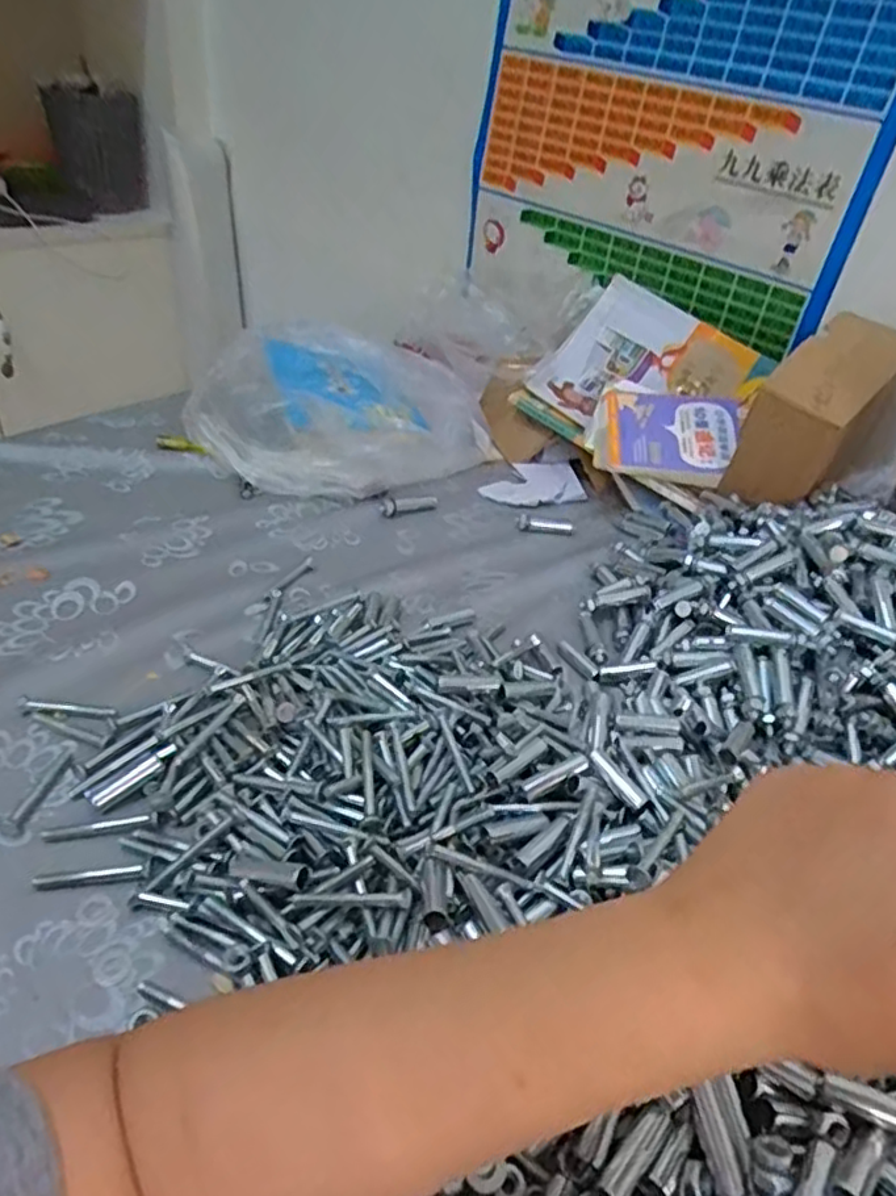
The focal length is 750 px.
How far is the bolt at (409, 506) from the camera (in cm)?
67.3
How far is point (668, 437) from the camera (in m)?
0.692
